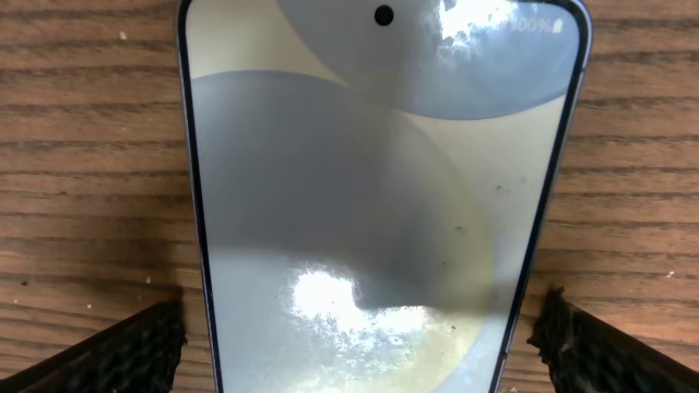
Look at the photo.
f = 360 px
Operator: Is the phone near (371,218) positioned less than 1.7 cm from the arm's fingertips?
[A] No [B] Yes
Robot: [A]
